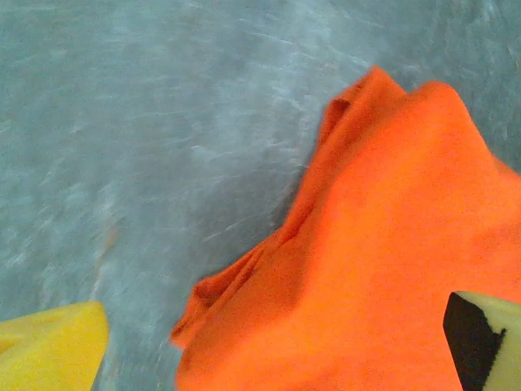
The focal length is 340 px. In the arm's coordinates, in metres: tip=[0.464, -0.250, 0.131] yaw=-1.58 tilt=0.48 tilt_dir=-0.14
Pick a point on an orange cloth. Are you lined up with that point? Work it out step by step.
Orange cloth: pixel (408, 216)
Where the gripper would land: (265, 256)
Offset right in the picture ≈ 0.066 m
Offset up in the picture ≈ 0.019 m
Picture right, in the arm's axes = (cos(yaw), sin(yaw)) = (cos(-1.58), sin(-1.58)) = (-0.009, -1.000)
Picture up, in the arm's axes = (-sin(yaw), cos(yaw)) = (1.000, -0.009)
Move = offset right · picture right + offset up · picture up = 0.066 · (-0.009, -1.000) + 0.019 · (1.000, -0.009) = (0.018, -0.066) m
New position = tip + move = (0.464, -0.250) + (0.018, -0.066) = (0.482, -0.316) m
Distance to move = √(0.018² + (-0.066)²) = 0.068 m
Lined up (within 0.02 m)? 0.068 ≥ 0.02, so no
